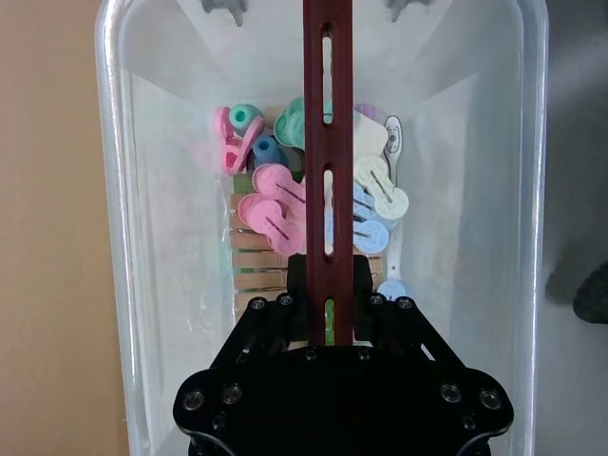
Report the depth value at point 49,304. 15.5 in.
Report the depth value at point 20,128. 14.4 in.
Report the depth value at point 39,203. 14.8 in.
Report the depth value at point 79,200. 14.8 in.
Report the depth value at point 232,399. 4.3 in.
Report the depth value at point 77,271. 15.2 in.
